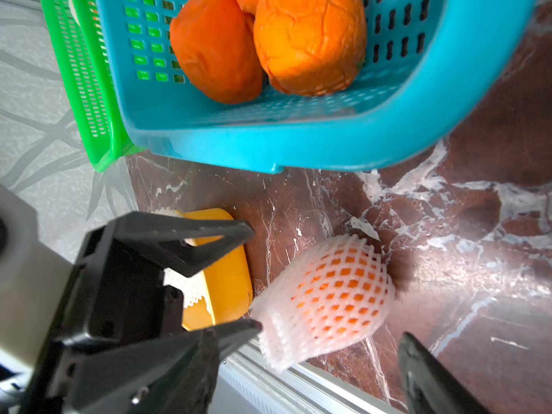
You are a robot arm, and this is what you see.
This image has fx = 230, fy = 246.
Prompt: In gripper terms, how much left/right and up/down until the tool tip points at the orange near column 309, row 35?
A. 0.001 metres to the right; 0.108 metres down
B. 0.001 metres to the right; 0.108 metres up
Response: B.

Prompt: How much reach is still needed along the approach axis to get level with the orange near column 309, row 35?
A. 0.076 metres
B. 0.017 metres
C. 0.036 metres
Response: A.

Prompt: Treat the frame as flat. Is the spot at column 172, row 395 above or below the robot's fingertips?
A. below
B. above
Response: A.

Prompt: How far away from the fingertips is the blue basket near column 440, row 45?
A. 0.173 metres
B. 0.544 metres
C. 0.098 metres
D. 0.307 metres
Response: C.

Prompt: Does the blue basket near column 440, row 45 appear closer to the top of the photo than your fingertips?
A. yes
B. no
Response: A.

